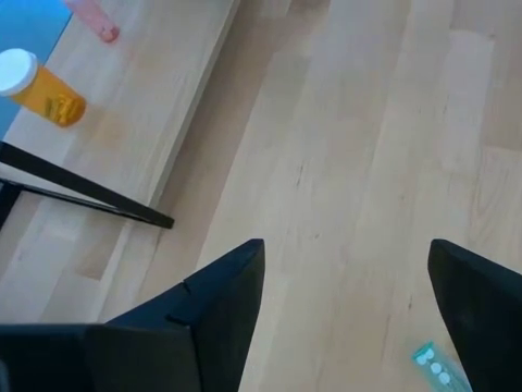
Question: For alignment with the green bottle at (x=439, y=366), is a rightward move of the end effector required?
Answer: yes

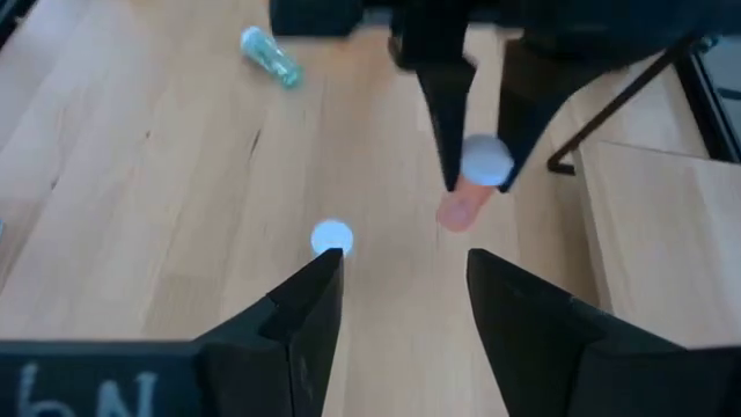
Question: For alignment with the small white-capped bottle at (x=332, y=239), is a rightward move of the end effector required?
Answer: no

